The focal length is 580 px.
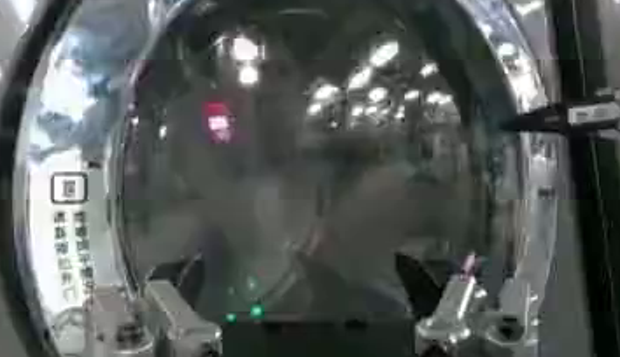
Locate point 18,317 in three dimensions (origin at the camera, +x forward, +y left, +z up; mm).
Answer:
(441, 225, -107)

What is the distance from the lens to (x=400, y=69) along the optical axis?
0.581 m

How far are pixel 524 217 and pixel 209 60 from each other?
34.6 centimetres

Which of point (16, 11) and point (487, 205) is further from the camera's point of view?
point (487, 205)

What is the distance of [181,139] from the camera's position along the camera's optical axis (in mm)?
502

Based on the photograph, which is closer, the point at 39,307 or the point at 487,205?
the point at 39,307

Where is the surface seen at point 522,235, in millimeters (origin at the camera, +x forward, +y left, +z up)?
(590, -211, -56)

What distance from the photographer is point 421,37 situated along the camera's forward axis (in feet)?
1.918

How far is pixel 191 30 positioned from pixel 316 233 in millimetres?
219

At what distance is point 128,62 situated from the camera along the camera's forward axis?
453 mm

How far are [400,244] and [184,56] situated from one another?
276mm

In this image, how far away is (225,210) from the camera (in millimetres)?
521

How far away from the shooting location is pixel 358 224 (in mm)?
569

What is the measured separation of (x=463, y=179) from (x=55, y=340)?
407 millimetres

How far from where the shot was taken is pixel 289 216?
544 millimetres

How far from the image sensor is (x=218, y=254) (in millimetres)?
519

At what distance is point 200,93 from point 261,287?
0.185 m

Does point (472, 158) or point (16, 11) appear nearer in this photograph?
point (16, 11)

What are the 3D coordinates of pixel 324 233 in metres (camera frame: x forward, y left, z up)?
(0.557, -0.013, -0.052)

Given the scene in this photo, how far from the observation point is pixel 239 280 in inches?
20.75

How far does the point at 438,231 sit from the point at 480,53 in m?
0.185
